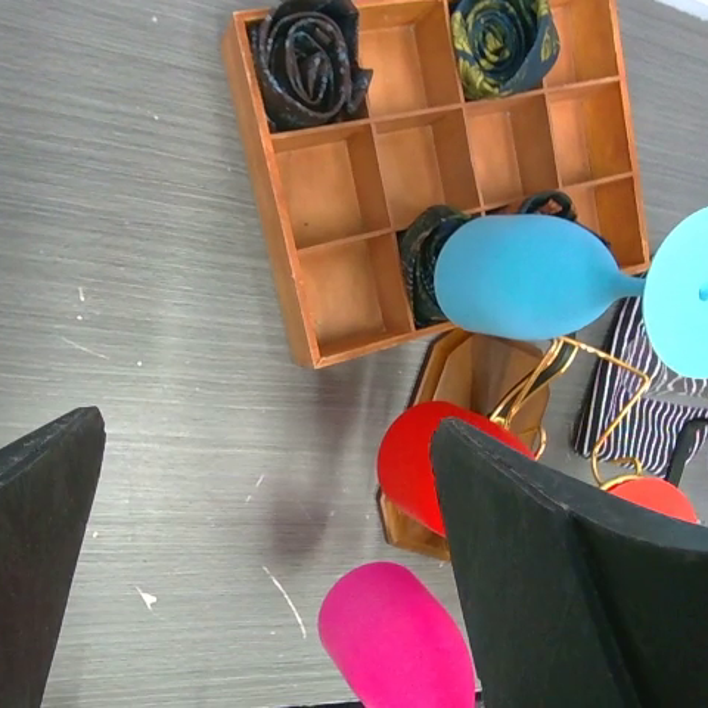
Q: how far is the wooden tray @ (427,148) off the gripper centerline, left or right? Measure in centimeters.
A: right: 13.3
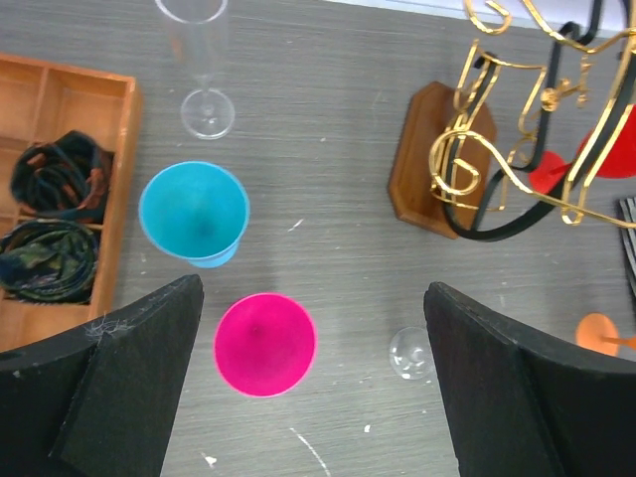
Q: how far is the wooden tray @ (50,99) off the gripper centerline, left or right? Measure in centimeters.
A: left: 29.7
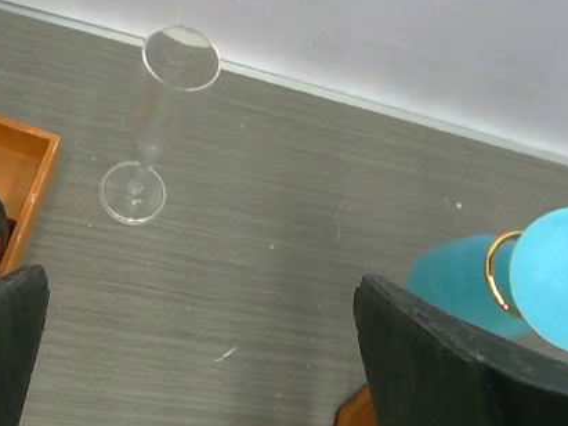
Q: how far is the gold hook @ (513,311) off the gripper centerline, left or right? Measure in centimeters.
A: right: 16.1
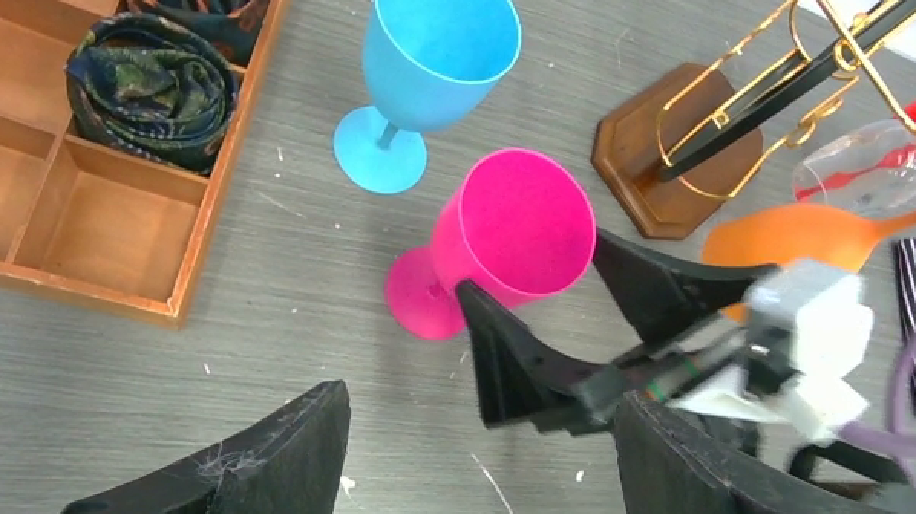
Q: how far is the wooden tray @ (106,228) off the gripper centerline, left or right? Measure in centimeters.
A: left: 24.7
